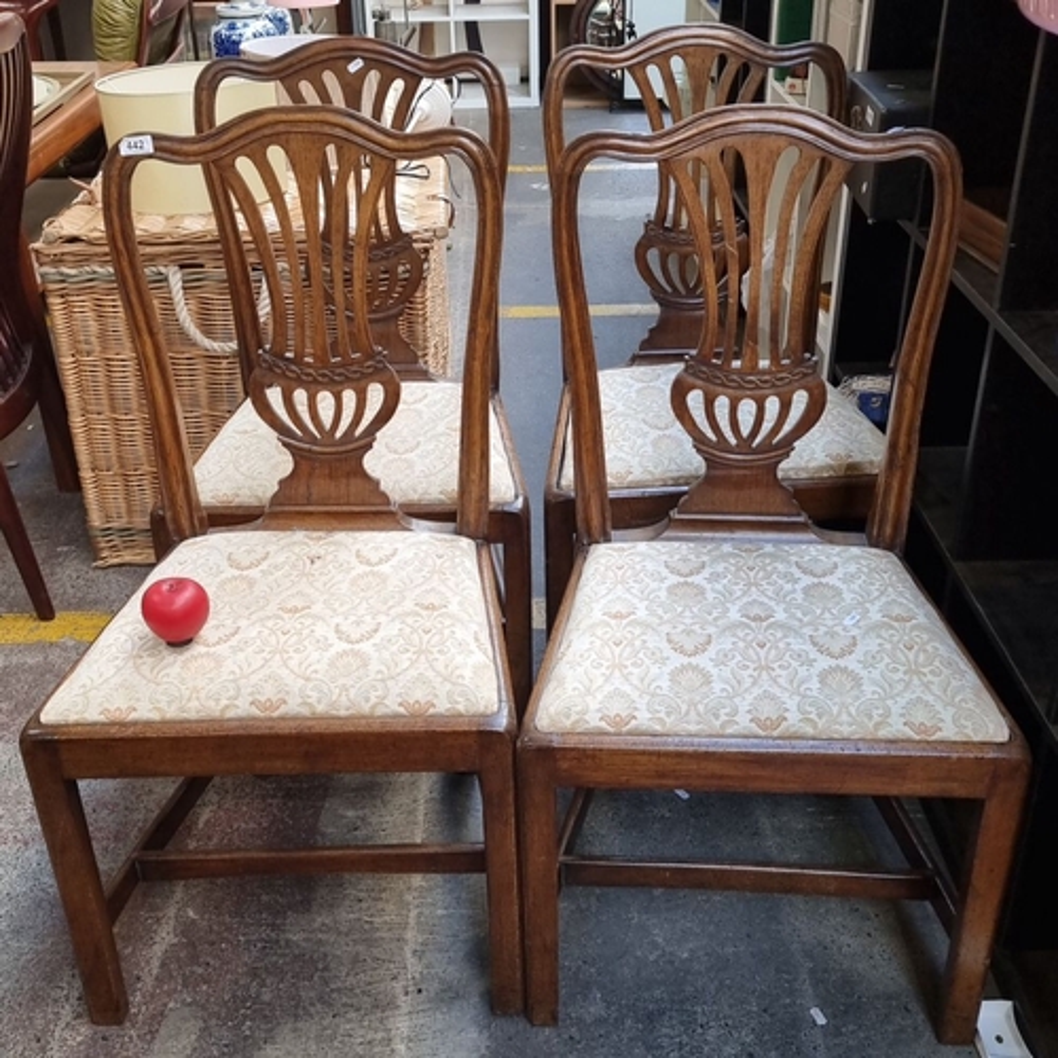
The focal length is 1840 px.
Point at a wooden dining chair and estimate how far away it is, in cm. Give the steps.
Position in the image: (760, 576)
Opposite edges: (709, 970), (735, 106)
Size in pixels = sqrt((735 - 709)^2 + (970 - 106)^2) = 864 px
Real size ≈ 96.9 cm
Distance = focal length * real size / size in pixels = 1840 * 96.9 / 864 = 206.4 cm
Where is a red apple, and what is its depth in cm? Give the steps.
Position in the image: (176, 610)
Opposite edges: (170, 578), (183, 646)
Size in pixels = sqrt((183 - 170)^2 + (646 - 578)^2) = 69 px
Real size ≈ 7.6 cm
Distance = focal length * real size / size in pixels = 1840 * 7.6 / 69 = 202.7 cm
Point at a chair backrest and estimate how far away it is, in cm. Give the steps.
Position in the image: (777, 320)
Opposite edges: (726, 532), (777, 108)
Size in pixels = sqrt((777 - 726)^2 + (532 - 108)^2) = 427 px
Real size ≈ 50.4 cm
Distance = focal length * real size / size in pixels = 1840 * 50.4 / 427 = 217.2 cm
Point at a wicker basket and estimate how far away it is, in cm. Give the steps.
Position in the image: (189, 345)
Opposite edges: (70, 405), (443, 202)
Size in pixels = sqrt((443 - 70)^2 + (405 - 202)^2) = 425 px
Real size ≈ 66.3 cm
Distance = focal length * real size / size in pixels = 1840 * 66.3 / 425 = 287.0 cm
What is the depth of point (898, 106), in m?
2.363
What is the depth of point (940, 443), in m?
2.537
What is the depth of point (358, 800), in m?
2.505
